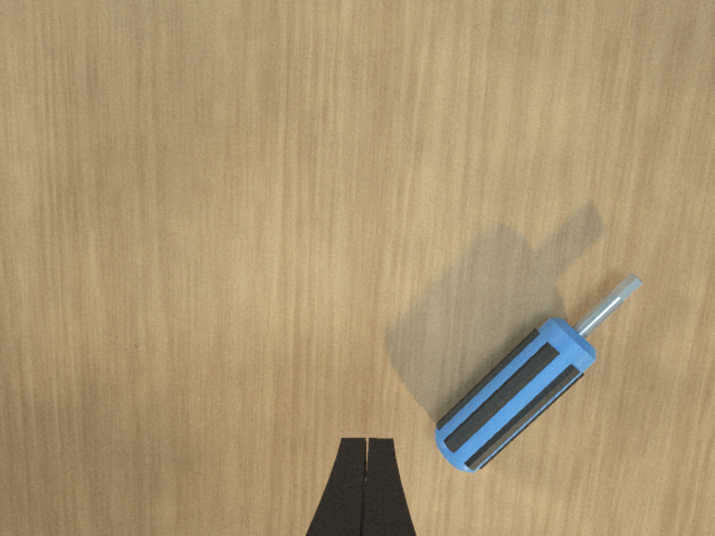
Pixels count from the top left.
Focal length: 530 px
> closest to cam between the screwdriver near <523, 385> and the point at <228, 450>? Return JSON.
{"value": "screwdriver near <523, 385>"}
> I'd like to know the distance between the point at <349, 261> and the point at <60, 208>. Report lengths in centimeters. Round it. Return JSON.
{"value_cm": 13}
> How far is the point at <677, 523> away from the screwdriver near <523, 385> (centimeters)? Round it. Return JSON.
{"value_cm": 11}
